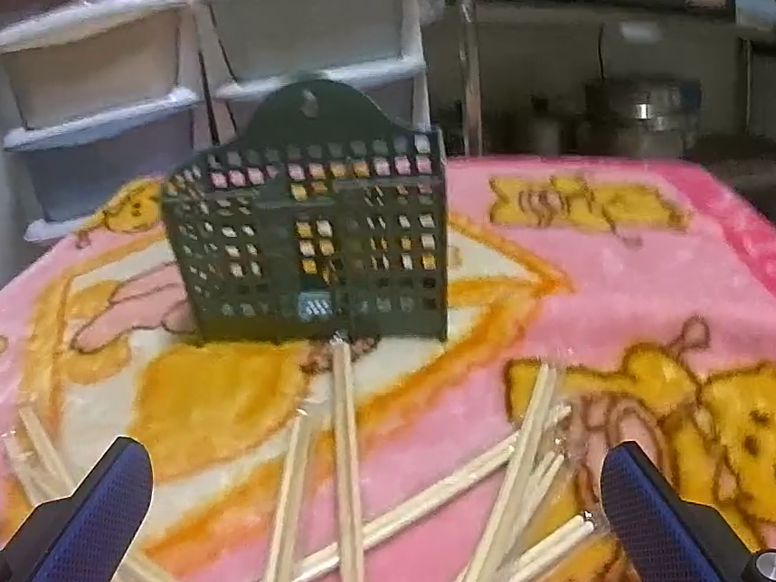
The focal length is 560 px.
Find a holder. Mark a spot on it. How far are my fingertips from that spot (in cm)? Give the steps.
Where the fingertips would meet: at (380, 446), depth ~ 12.9 cm
Holder: at (319, 261), depth ~ 34.0 cm
Forward = object depth - fingertip depth = 34.0 - 12.9 = 21.1 cm
Right of the fingertips ~ -3.6 cm
Down from the fingertips ~ -5.6 cm
Straight-line distance = sqrt(forward**2 + right**2 + down**2) = sqrt(21.1**2 + (-3.6)**2 + (-5.6)**2) = 22.1 cm
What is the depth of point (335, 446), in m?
0.267
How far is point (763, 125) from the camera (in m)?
1.383
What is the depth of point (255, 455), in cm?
27.4
